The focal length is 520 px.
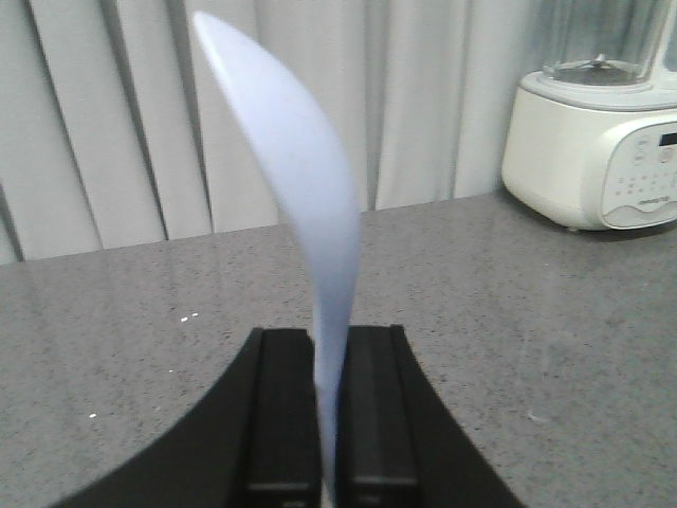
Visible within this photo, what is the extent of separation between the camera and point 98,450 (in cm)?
41.0

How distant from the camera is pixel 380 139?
28.30 inches

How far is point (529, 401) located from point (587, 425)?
4.5 cm

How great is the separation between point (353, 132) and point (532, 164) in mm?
233

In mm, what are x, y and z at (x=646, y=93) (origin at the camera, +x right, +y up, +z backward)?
(365, 158, -600)

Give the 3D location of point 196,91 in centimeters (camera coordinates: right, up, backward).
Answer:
(-15.3, 16.6, -61.9)

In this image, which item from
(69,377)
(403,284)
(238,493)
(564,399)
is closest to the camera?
(238,493)

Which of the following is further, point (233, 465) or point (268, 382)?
point (268, 382)

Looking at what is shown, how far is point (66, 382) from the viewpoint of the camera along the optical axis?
47.5 centimetres

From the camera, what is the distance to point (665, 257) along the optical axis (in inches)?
24.17

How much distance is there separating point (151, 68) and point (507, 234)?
47.6 cm

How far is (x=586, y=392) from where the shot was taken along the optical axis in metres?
0.44

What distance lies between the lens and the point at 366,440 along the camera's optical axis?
8.1cm

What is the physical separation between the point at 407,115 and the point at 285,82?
2.051ft

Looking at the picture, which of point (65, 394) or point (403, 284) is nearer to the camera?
point (65, 394)

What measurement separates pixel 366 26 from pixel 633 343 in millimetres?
460

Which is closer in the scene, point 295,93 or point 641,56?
point 295,93

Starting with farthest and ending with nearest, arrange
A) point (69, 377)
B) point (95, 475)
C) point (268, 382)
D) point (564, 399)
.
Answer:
point (69, 377), point (564, 399), point (95, 475), point (268, 382)

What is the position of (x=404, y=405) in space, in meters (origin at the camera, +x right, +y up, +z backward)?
(0.013, -0.030, -0.089)

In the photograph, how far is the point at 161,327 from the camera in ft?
1.77

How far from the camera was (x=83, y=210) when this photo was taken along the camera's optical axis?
2.135 ft

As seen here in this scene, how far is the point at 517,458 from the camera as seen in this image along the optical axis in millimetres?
388

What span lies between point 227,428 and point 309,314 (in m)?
0.47
